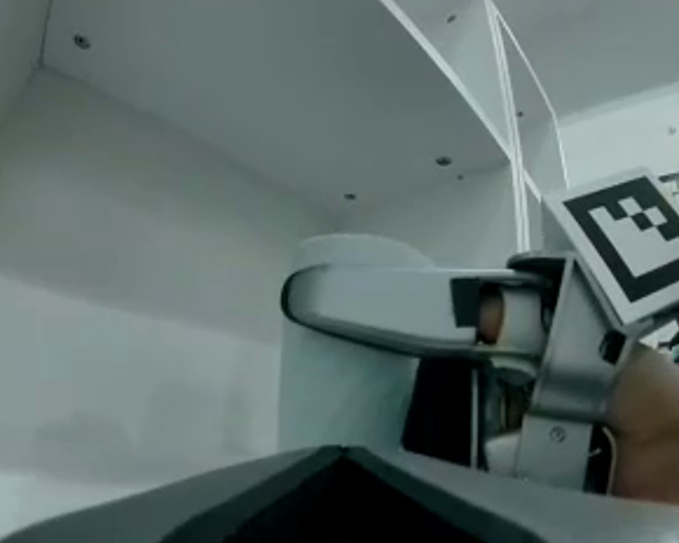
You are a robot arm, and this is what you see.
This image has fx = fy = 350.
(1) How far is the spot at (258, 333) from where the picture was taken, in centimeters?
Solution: 36.7 centimeters.
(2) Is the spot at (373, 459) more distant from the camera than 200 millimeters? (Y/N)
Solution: N.
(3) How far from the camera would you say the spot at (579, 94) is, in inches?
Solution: 149.9 inches.
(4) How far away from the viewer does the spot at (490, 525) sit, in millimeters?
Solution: 59 millimeters.
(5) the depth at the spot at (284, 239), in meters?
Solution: 0.408 meters.
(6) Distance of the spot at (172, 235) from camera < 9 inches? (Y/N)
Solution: N.
